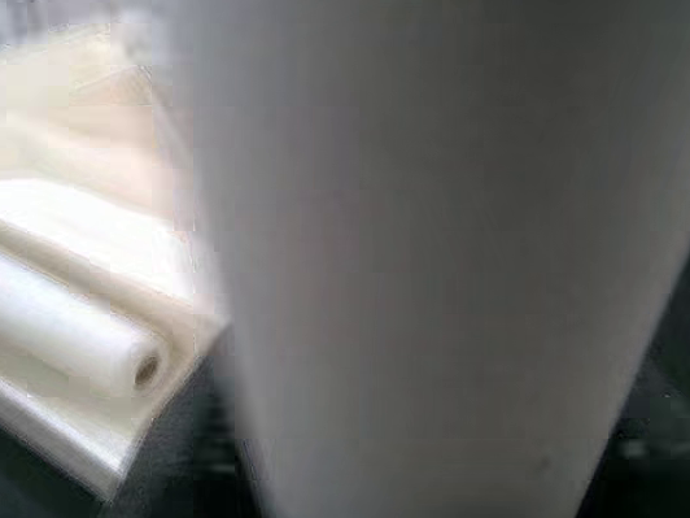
Q1. distance from camera to the leg at x=437, y=239? Roughly is fine. Say it as you would aloud.
A1. Four centimetres.

Q2. Between the leg at x=437, y=239 and the point at x=202, y=449, how far is it? Roughly is fine. Say it as you would aloud.
A2. Four centimetres.

Q3. Let me know the depth of the point at x=516, y=135. Roughly is fine. Say it as you would aloud.
A3. Four centimetres.

Q4. Need depth of the point at x=202, y=449 from the camera. Roughly is fine. Say it as you would aloud.
A4. Six centimetres.

Q5. What's the camera's distance to the point at x=322, y=111? Roughly is fine. Say it as you would aloud.
A5. Four centimetres.

Q6. how far away is the point at x=582, y=243 from the point at x=331, y=35
Roughly is fine. Say it as you would aloud.
A6. Three centimetres.

Q7. The point at x=560, y=255 — depth? Roughly is fine. Say it as you would aloud.
A7. Four centimetres.

Q8. Which is nearer to the camera, would you say: the point at x=241, y=477 or the point at x=331, y=35?
A8. The point at x=331, y=35.

